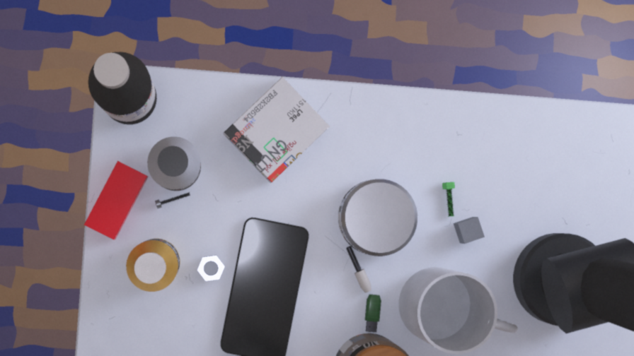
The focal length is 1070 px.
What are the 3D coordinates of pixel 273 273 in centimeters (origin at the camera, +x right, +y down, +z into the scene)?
(-4.8, 10.5, 118.2)

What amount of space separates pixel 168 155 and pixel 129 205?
12.4 cm

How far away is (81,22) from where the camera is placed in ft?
5.91

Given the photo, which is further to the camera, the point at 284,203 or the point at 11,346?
the point at 11,346

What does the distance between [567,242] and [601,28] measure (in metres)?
0.81

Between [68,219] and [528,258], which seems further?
[68,219]

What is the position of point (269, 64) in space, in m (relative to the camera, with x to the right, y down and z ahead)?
(-0.082, -0.194, 1.833)

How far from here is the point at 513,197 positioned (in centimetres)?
122.1

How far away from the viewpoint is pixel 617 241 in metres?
1.10

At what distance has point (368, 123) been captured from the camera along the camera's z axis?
1.21 metres

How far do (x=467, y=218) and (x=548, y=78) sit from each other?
74.3 cm

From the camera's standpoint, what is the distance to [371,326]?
119.2 centimetres

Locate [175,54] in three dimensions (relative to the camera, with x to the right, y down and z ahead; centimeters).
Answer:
(-24.0, -21.0, 181.7)

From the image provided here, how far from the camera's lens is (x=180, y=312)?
1178 millimetres

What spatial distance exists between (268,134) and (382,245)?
0.17 meters

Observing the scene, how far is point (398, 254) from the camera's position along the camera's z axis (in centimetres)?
120.5

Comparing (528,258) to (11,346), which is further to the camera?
(11,346)

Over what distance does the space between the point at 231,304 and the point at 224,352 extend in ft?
0.17

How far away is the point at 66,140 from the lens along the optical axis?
5.883 ft

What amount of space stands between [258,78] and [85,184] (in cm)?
69.0

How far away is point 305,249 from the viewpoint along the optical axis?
118.7 centimetres
